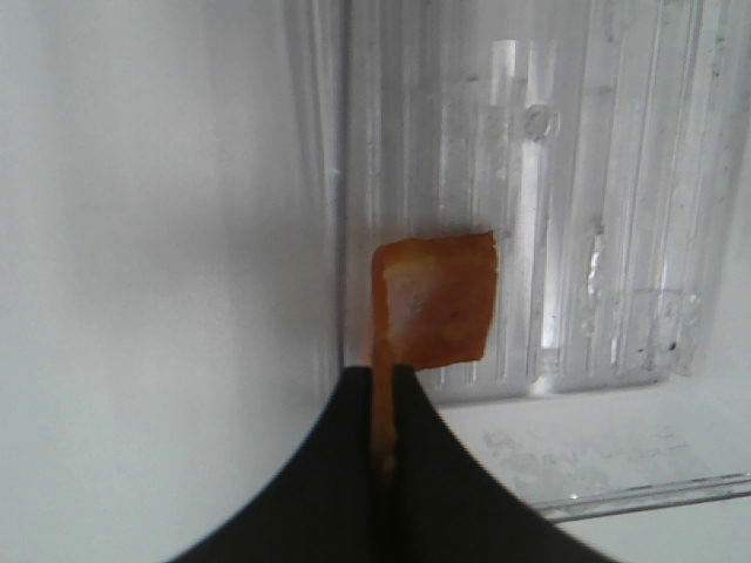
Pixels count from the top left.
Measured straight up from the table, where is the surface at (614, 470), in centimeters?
3.8
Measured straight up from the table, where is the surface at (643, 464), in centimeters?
3.7
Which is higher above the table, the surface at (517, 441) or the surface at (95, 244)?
surface at (517, 441)
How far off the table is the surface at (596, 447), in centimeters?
2.8
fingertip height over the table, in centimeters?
6.4
